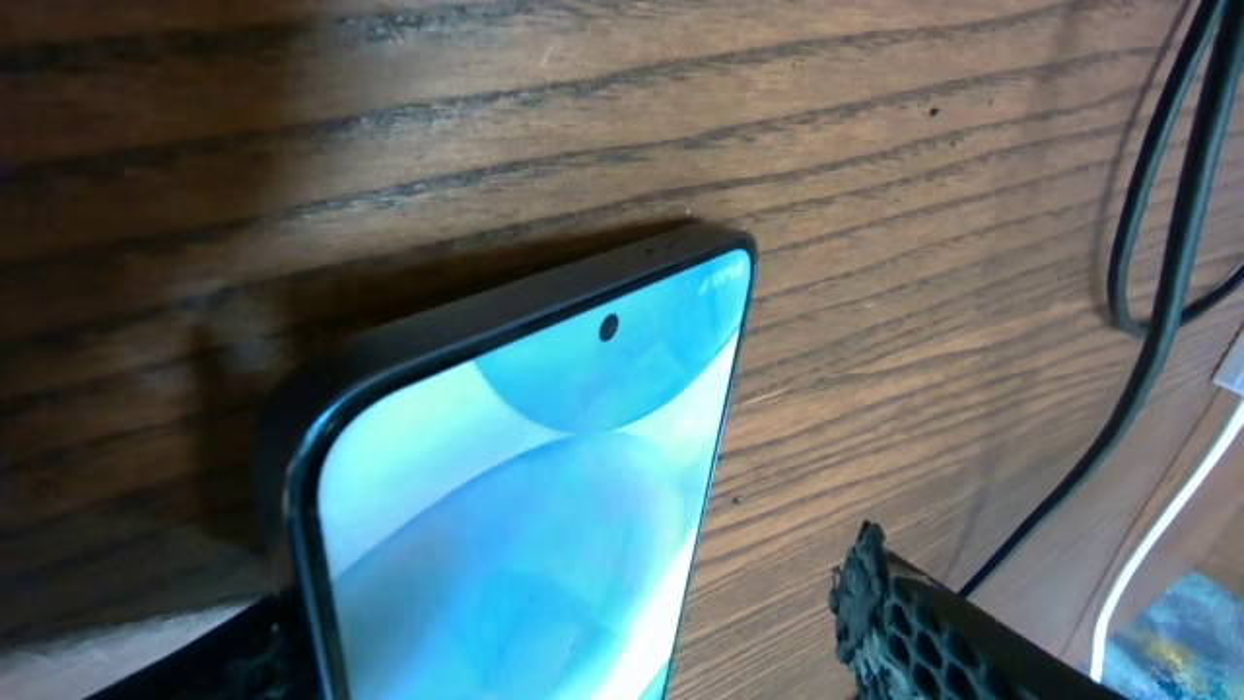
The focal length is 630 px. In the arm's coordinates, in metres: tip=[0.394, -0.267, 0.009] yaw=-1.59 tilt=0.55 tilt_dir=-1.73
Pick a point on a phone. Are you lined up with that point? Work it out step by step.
Phone: pixel (486, 450)
Going straight down, the gripper lands at: (604, 556)
Gap right in the picture: about -0.018 m
Gap up in the picture: about 0.031 m
Picture right, in the arm's axes = (cos(yaw), sin(yaw)) = (cos(-1.59), sin(-1.59)) = (-0.019, -1.000)
Picture up, in the arm's axes = (-sin(yaw), cos(yaw)) = (1.000, -0.019)
Move = gap right * picture right + gap up * picture up = -0.018 * (-0.019, -1.000) + 0.031 * (1.000, -0.019) = (0.031, 0.017) m
New position = tip + move = (0.394, -0.267) + (0.031, 0.017) = (0.425, -0.250) m
Distance to move = sqrt(0.031^2 + 0.017^2) = 0.035 m
Lined up (within 0.02 m)? 0.035 >= 0.02, so no
